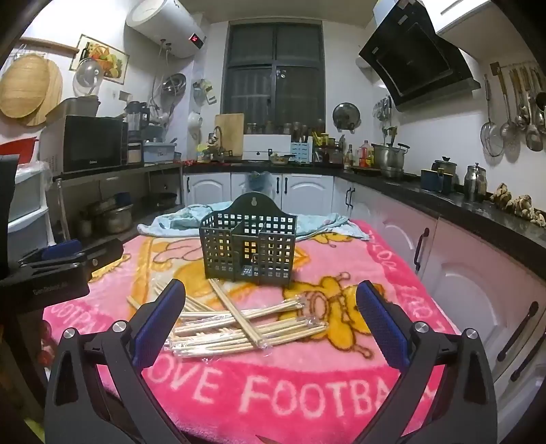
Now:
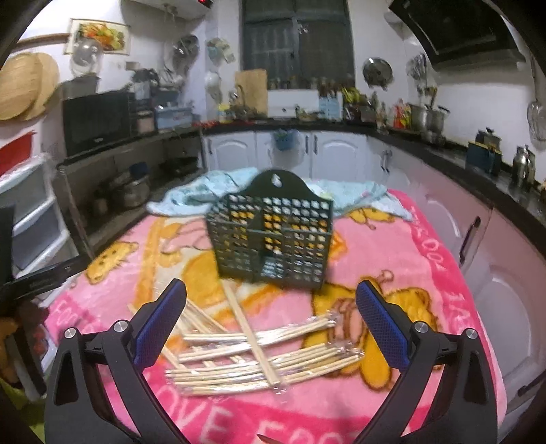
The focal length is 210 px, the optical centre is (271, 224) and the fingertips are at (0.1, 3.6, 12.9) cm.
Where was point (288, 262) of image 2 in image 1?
[262, 266]
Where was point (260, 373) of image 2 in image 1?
[245, 338]
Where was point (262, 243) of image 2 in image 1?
[242, 248]
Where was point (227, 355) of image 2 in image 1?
[216, 327]
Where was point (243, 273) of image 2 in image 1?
[226, 274]
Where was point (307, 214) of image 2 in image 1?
[277, 227]
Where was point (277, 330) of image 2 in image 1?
[257, 309]
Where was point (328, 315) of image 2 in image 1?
[296, 298]
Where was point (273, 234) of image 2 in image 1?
[251, 237]
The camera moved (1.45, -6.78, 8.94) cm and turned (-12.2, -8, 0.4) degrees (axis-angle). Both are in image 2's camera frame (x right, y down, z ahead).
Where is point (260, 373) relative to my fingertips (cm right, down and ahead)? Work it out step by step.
In image 1: (245, 338)
Lens distortion: too large to triangulate
Depth by eye ≈ 18.7 cm
Right of the camera ≈ -1.2 cm
Down from the camera ≈ 16.4 cm
From the fingertips = (right, down, depth) − fingertips = (-1.2, 16.4, 18.7) − (0.1, 3.6, 12.9) = (-1.3, 12.8, 5.8) cm
Between the fingers? no
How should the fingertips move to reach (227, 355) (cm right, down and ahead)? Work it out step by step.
In image 1: (216, 327)
Lens distortion: too large to triangulate
Depth by eye ≈ 20.8 cm
Right of the camera ≈ -5.1 cm
Down from the camera ≈ 15.4 cm
From the fingertips = (right, down, depth) − fingertips = (-5.1, 15.4, 20.8) − (0.1, 3.6, 12.9) = (-5.2, 11.8, 7.9) cm
Between the fingers? no
